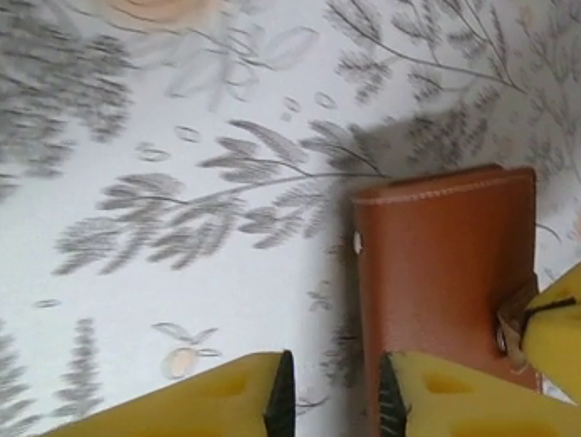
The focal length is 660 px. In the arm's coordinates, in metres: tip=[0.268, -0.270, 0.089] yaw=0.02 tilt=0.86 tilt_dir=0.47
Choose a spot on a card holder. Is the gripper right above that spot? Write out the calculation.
Card holder: at (440, 249)
Where the gripper would land: (92, 272)
Offset right in the image: about 0.096 m
Offset up in the image: about -0.011 m, ignoring height (the point only appears above the landing spot because of the viewpoint)
Image right, in the arm's axes = (cos(yaw), sin(yaw)) = (cos(0.02), sin(0.02)) = (1.000, 0.020)
Image up, in the arm's axes = (-sin(yaw), cos(yaw)) = (-0.020, 1.000)
Move = offset right * image right + offset up * image up = 0.096 * (1.000, 0.020) + (-0.011) * (-0.020, 1.000) = (0.096, -0.009) m
Target = tip + move = (0.268, -0.270) + (0.096, -0.009) = (0.364, -0.279) m
Length of the move = sqrt(0.096^2 + (-0.009)^2) = 0.096 m
Lined up (within 0.02 m)? 0.096 >= 0.02, so no
